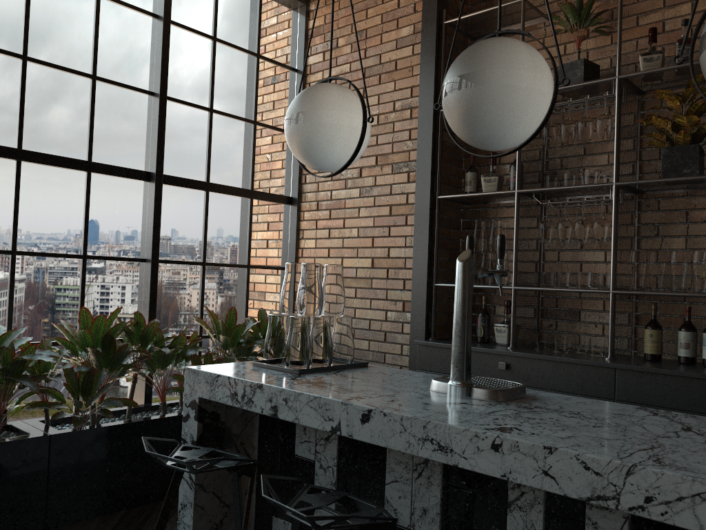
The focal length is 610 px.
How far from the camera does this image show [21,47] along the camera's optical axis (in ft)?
11.0

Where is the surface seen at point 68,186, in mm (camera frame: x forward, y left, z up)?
(3555, 1654, 455)

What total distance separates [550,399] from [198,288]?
284 centimetres

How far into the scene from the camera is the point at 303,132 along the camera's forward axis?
2248mm

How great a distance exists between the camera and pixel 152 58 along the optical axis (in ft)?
12.9

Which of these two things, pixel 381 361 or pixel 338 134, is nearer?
pixel 338 134

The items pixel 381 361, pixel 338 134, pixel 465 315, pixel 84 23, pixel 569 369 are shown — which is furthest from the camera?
pixel 381 361

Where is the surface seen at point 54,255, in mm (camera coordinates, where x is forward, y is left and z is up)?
(3490, 1706, 53)

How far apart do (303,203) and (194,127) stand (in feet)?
3.37

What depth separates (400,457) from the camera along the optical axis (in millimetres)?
1897

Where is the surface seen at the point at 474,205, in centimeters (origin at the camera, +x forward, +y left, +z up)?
(422, -84, 41)

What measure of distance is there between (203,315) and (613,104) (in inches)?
115

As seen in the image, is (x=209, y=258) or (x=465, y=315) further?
(x=209, y=258)

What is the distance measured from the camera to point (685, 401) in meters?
2.86

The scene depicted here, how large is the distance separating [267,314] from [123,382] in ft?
3.40

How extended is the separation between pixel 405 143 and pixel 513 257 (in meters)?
1.11

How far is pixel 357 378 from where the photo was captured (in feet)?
7.32

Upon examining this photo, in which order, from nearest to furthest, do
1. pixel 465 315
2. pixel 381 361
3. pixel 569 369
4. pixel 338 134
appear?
pixel 465 315 → pixel 338 134 → pixel 569 369 → pixel 381 361

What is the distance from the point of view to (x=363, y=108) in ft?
7.41

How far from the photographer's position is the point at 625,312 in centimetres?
335

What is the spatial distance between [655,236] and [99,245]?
10.6ft

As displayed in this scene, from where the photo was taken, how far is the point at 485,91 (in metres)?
1.75

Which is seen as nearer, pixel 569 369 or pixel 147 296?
pixel 569 369
